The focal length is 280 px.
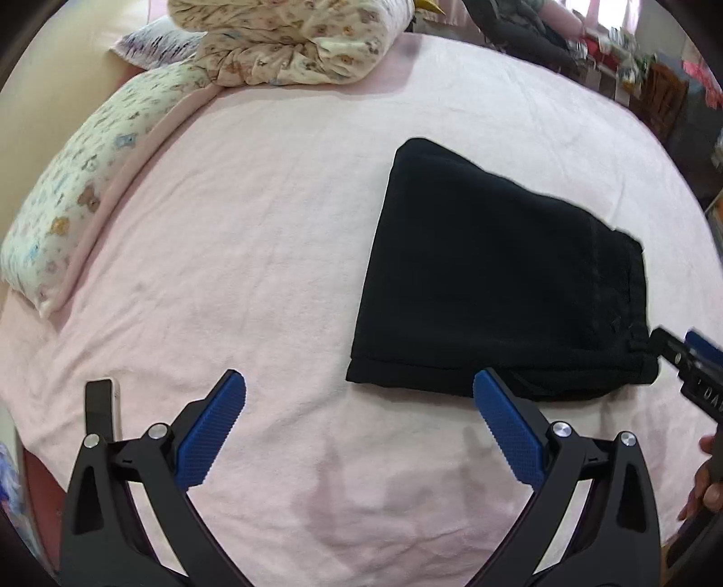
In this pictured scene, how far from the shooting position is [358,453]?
189 millimetres

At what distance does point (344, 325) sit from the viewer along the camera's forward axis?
0.238 m

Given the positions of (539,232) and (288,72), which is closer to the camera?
(539,232)

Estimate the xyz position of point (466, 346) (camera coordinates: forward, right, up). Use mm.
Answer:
(200, 84, -40)

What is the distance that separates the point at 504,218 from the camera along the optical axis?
0.232 m

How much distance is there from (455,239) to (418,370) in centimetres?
11.9

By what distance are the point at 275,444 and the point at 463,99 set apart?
0.622 m

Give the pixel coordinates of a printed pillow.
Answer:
(77,212)

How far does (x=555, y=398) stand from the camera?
19.7 centimetres

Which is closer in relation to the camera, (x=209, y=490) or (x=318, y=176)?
(x=209, y=490)

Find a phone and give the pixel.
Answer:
[101,406]

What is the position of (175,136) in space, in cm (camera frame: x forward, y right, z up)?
(39.2, -36.4, 31.4)

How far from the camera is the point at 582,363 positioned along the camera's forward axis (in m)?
0.180

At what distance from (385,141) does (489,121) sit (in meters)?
0.220

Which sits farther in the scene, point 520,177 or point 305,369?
point 520,177

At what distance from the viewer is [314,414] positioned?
0.204m

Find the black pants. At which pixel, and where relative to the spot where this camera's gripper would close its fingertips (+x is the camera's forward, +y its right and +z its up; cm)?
(492, 280), offset (8.8, 11.6, 4.7)

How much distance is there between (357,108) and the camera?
1.287 ft

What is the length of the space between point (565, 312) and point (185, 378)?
0.359 metres

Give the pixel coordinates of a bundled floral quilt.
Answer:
[289, 41]

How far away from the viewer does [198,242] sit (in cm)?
28.2

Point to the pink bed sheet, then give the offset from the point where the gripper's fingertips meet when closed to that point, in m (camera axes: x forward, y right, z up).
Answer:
[271,226], offset (0.156, -0.095, 0.109)
